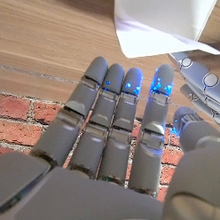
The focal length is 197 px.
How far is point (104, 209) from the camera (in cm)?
6.3
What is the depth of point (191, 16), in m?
0.159
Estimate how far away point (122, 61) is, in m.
0.262
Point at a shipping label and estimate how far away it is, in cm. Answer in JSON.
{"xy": [166, 6], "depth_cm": 15.1}
